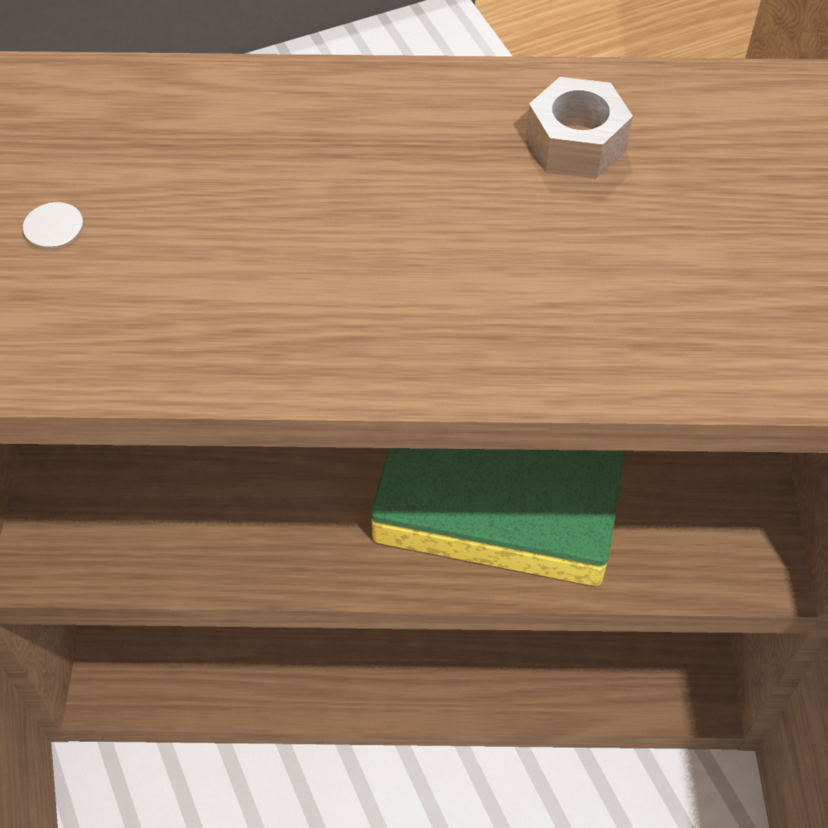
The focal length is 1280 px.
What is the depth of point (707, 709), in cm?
63.9
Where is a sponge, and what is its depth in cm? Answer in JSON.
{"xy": [503, 507], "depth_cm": 51.7}
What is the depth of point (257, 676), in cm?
64.8
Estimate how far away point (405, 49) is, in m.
0.94
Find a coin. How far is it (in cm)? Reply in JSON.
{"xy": [53, 225], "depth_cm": 44.7}
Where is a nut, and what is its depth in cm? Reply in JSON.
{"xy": [578, 111], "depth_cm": 47.3}
